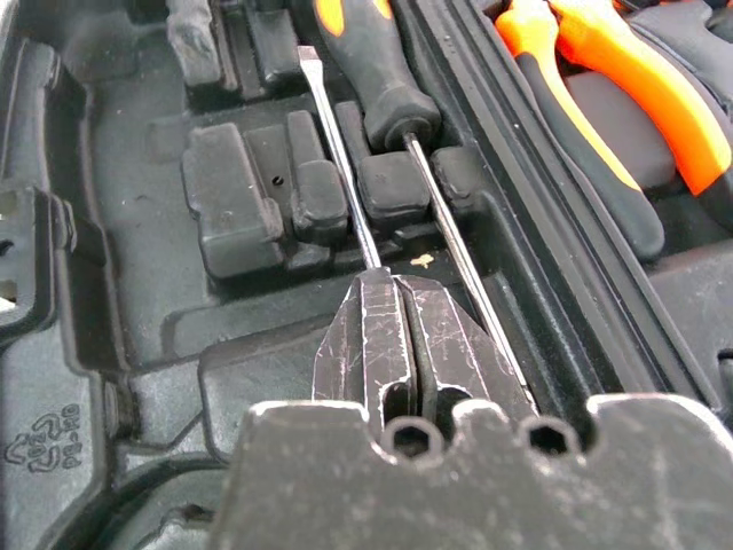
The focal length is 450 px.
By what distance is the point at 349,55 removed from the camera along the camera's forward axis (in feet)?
0.498

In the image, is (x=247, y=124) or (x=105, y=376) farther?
(x=247, y=124)

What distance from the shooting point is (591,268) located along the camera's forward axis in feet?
0.370

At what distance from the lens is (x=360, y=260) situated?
13.5cm

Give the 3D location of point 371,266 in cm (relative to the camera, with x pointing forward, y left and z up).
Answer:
(12.3, -0.3, 0.2)

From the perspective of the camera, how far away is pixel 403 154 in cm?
13.5

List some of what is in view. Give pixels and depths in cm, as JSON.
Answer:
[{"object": "screwdriver", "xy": [347, 180], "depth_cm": 13.3}]

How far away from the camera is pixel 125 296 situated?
132 mm

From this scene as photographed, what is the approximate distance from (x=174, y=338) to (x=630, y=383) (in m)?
0.116

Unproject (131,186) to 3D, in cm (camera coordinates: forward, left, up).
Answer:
(14.9, 7.6, 2.9)

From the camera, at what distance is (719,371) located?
0.348ft

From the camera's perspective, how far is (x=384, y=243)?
0.135 m

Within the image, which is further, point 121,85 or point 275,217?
point 121,85

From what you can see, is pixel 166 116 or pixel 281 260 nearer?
pixel 281 260

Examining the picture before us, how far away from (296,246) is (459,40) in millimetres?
90

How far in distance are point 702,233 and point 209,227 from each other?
14.4 centimetres

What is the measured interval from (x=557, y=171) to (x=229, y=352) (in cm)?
10.0

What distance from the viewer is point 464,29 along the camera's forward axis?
15.2cm
